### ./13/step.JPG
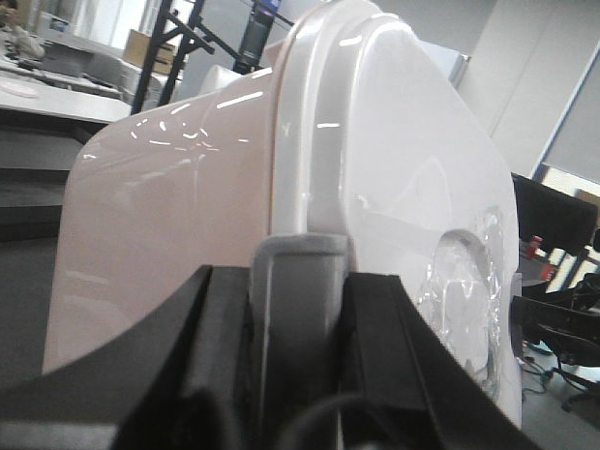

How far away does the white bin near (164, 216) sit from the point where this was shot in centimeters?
roughly 20.8 centimetres
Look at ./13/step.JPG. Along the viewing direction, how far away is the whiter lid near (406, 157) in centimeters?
roughly 17.9 centimetres
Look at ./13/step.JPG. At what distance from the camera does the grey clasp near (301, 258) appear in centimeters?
roughly 10.2 centimetres
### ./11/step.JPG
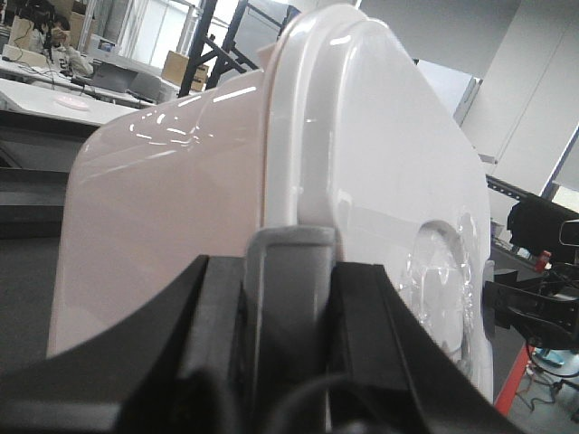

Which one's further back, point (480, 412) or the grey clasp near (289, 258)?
the grey clasp near (289, 258)
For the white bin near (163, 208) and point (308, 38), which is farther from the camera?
the white bin near (163, 208)
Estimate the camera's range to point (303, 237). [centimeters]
roughly 10.6 centimetres
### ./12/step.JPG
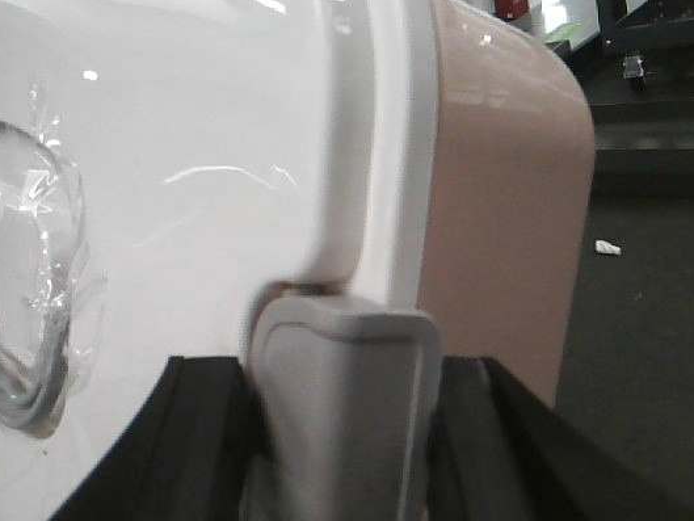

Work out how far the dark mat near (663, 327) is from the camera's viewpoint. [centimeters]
roughly 75.0 centimetres
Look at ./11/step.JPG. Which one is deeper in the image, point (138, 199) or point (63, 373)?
point (138, 199)
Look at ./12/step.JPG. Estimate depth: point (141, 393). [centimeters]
roughly 18.5 centimetres
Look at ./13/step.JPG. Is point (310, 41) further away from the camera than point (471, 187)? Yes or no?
no
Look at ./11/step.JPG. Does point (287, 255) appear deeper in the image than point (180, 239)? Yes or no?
no
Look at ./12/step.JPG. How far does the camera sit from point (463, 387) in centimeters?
roughly 10.2 centimetres
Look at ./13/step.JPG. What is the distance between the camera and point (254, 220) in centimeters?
roughly 16.3 centimetres
